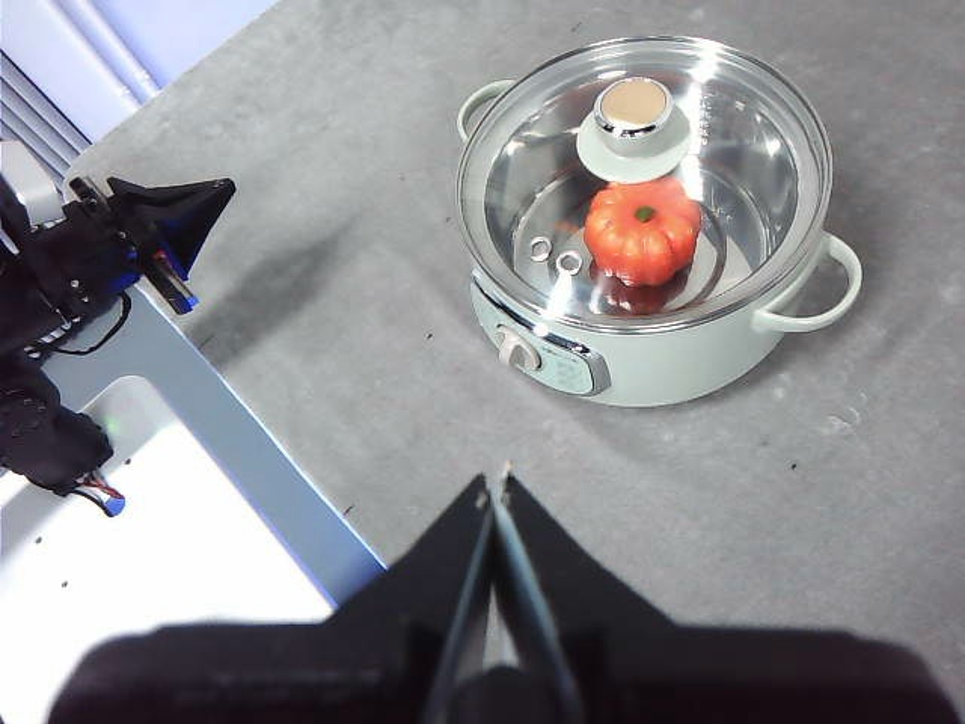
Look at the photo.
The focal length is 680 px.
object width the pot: 0.228 m.
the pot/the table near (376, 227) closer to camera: The pot.
